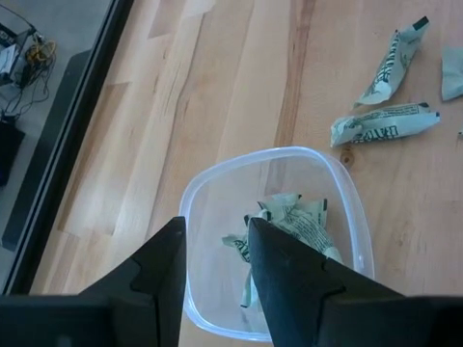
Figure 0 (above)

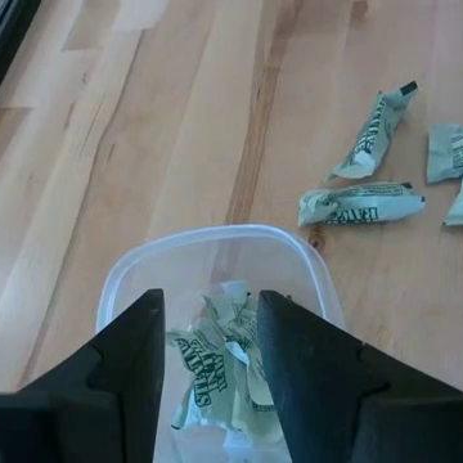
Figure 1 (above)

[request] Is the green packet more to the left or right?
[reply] Right
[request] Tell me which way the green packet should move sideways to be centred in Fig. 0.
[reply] Left
